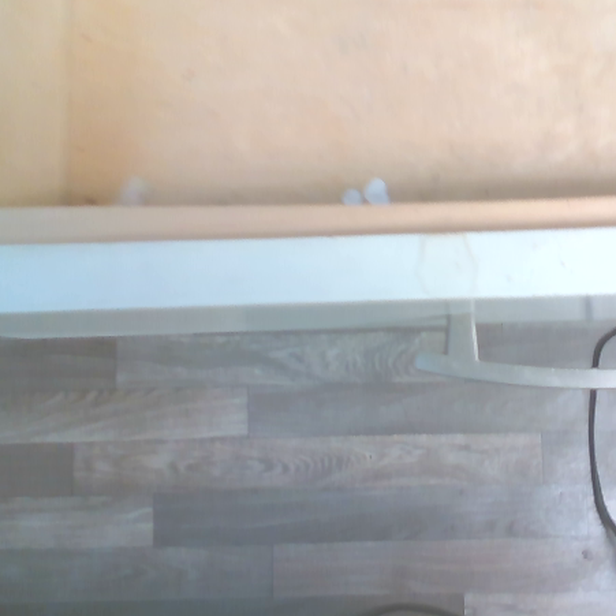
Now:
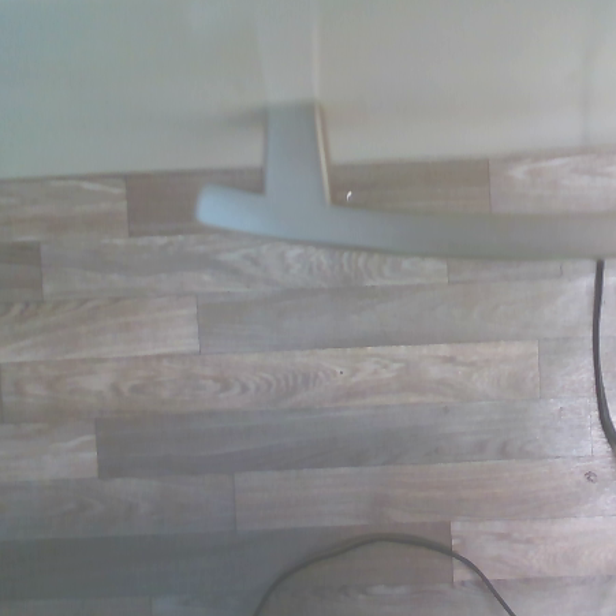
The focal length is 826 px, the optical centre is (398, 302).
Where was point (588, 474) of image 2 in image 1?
[584, 552]
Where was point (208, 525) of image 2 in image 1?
[248, 591]
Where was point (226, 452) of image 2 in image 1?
[267, 526]
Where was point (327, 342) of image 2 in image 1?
[359, 429]
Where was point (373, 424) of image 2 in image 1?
[397, 503]
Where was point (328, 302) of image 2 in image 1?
[361, 395]
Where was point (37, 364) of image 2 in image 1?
[106, 443]
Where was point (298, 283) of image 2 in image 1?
[336, 377]
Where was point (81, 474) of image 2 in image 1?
[138, 543]
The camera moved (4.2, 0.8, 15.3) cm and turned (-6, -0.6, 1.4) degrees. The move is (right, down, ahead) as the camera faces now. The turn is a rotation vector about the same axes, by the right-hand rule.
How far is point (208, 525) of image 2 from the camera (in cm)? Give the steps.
In image 1: (248, 591)
Lens distortion: small
With the camera's turn undone = (248, 591) rotated by (6, 0.6, -1.4) degrees = (267, 500)
Shift in x = 267 - 208 = 59 px
Pixels from centre = 267 - 398 = -131 px
Depth = (focal length × move right - pixels from centre × move ahead) / shift = (826 × 4.2 - (-131) × 15.3) / 59 = (3469.2 - (-2004.3)) / 59 = 5473.5 / 59 = 92.8 cm
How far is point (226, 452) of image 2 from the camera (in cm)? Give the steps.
In image 1: (267, 526)
Lens distortion: small
With the camera's turn undone = (267, 526) rotated by (6, 0.6, -1.4) degrees = (283, 438)
Shift in x = 283 - 226 = 57 px
Pixels from centre = 283 - 398 = -115 px
Depth = (focal length × move right - pixels from centre × move ahead) / shift = (826 × 4.2 - (-115) × 15.3) / 57 = (3469.2 - (-1759.5)) / 57 = 5228.7 / 57 = 91.7 cm
